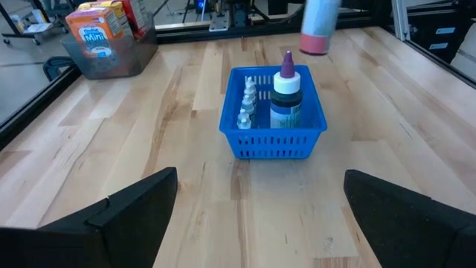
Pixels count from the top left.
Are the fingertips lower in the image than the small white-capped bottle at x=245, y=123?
Yes.

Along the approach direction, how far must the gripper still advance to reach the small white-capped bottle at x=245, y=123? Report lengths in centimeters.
The small white-capped bottle at x=245, y=123: 17.2 cm.

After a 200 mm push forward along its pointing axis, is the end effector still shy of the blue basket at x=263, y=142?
No.

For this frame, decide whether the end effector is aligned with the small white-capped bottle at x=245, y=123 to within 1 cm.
No.

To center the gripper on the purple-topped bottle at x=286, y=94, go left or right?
Right, no doubt.

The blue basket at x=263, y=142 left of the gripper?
No.

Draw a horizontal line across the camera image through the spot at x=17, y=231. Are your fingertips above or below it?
In the camera image, the fingertips are above the spot at x=17, y=231.

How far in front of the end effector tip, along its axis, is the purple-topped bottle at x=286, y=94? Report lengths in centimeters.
About 15.3 cm.

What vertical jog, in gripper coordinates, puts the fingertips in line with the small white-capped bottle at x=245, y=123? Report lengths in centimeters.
It's 2.6 cm down in the gripper's frame.

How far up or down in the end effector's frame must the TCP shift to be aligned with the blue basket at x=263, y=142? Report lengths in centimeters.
Move 4.3 cm down.

